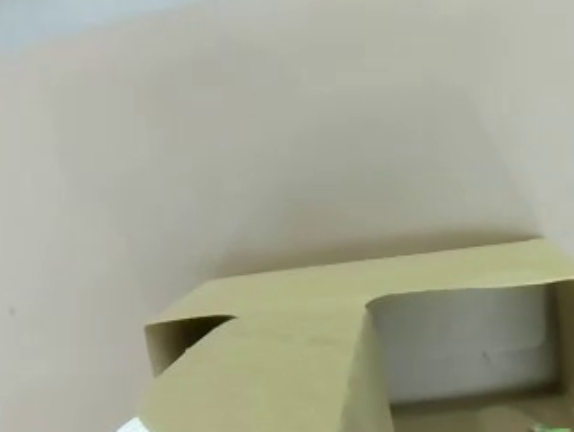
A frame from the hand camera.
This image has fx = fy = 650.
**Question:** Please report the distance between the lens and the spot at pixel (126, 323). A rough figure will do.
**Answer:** ~35 centimetres

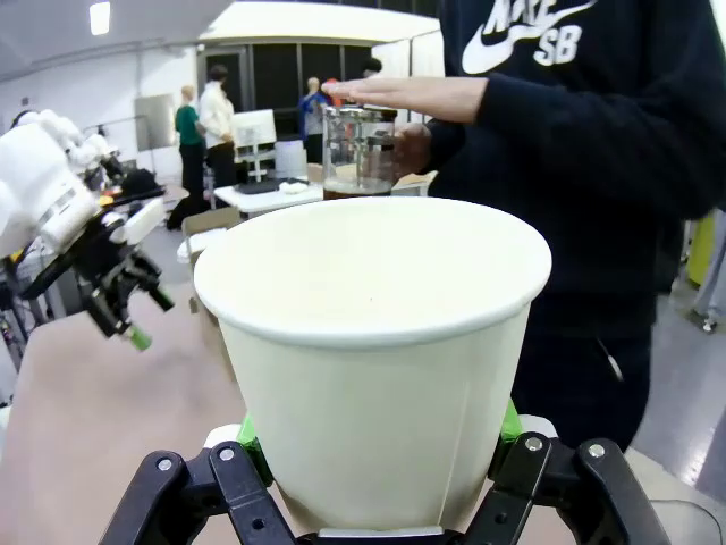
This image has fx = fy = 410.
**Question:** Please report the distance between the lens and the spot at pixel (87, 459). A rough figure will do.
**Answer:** ~40 centimetres

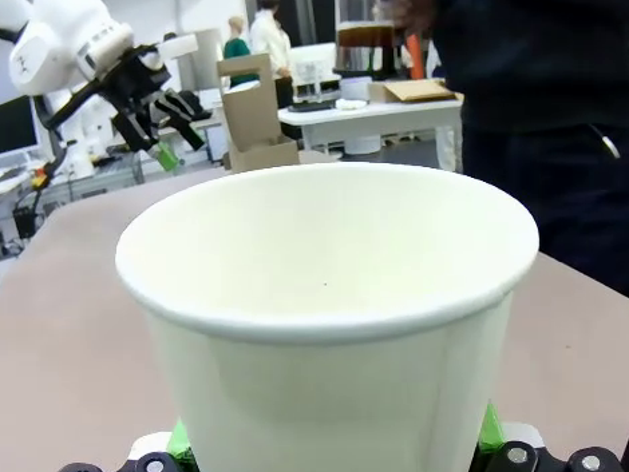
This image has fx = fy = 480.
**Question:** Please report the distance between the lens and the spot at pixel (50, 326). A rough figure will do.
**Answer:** ~43 centimetres

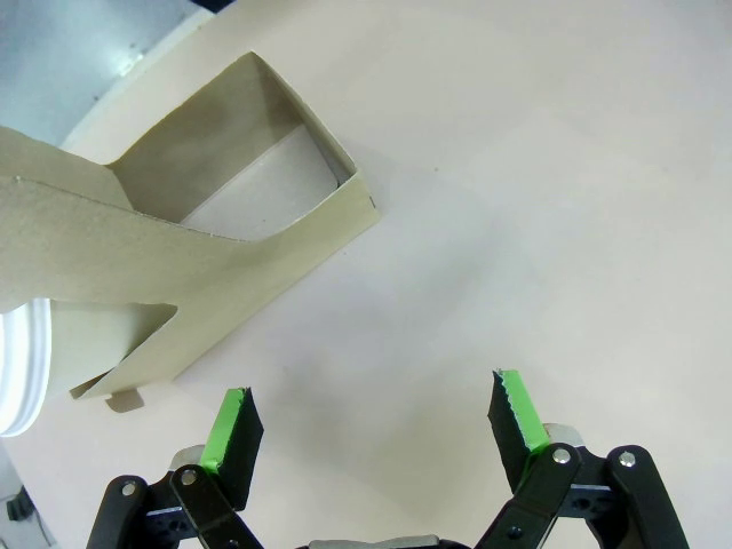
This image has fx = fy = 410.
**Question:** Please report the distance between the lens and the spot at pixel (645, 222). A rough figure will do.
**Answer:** ~22 centimetres

